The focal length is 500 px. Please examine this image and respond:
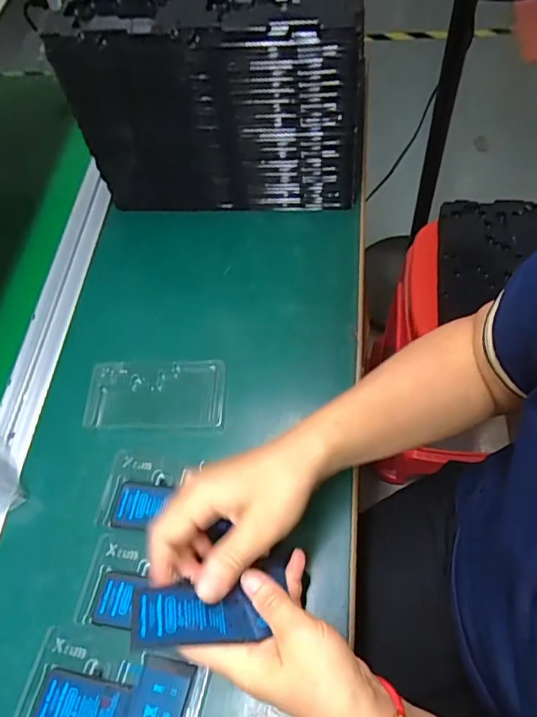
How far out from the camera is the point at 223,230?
604 millimetres

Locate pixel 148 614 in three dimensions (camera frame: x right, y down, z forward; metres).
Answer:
(-0.073, 0.158, 0.296)

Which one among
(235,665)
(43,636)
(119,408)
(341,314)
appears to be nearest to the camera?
(235,665)

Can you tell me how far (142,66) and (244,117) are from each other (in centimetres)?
9.6

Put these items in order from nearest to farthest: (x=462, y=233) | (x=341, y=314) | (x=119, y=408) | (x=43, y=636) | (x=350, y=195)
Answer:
(x=43, y=636), (x=119, y=408), (x=341, y=314), (x=350, y=195), (x=462, y=233)

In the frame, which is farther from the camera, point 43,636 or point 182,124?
point 182,124

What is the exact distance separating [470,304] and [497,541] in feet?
1.634

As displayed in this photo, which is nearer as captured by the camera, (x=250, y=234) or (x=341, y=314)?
(x=341, y=314)

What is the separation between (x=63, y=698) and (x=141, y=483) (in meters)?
0.165

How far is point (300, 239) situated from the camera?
1.944 ft

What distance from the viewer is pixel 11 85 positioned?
2.685 ft

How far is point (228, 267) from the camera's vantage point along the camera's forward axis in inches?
22.47

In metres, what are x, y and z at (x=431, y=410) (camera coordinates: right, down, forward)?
(0.128, 0.042, 0.381)

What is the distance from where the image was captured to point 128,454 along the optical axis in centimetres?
44.6

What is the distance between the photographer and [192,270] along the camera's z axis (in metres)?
0.585

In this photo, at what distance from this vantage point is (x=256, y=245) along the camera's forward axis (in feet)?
1.921

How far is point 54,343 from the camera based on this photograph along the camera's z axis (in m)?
0.548

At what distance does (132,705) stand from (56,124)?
2.743ft

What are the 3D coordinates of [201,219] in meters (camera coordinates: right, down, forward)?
(-0.075, -0.155, 0.620)

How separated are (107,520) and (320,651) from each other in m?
0.216

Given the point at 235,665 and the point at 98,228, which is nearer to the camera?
the point at 235,665

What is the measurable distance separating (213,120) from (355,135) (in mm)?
138

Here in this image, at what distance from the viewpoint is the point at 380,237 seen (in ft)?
4.778
